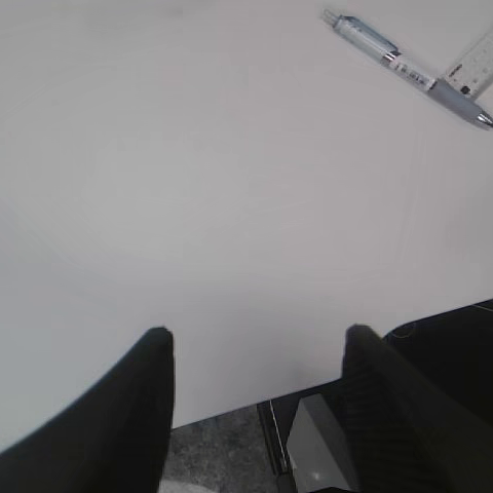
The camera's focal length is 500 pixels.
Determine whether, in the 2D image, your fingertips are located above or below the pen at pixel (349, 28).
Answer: below
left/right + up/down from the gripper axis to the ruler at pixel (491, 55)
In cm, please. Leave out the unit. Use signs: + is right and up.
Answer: +17.3, +5.8
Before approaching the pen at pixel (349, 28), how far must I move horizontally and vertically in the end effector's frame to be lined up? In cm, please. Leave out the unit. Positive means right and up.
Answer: +6.8, +7.7
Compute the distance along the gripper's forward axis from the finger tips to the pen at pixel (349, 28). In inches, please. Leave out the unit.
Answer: 11.5
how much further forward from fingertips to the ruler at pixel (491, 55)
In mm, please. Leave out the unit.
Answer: 294
